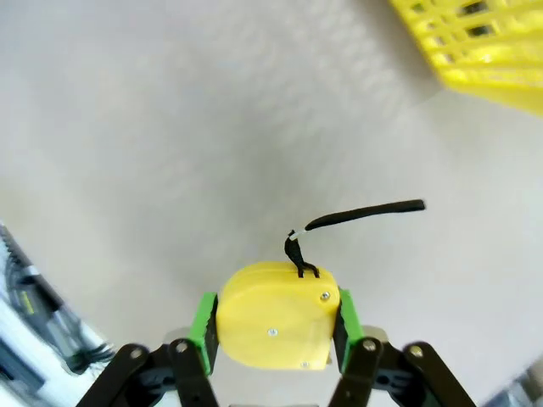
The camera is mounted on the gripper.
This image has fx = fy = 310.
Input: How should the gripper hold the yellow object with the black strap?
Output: Grip it firmly by the opposite sides of its case and keep the loose strap clear of the fingers.
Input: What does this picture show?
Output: It shows a gripper holding a yellow object with a black strap over a pale surface, with part of a yellow basket in the corner.
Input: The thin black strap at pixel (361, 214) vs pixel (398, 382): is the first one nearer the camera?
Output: no
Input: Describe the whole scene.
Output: A gripper with black arms and green pads holds a rounded yellow case with small screws and a black strap above a plain, pale surface. Part of a yellow plastic basket with holes shows in the top right corner. Dark equipment and cables are partly visible at the lower left.
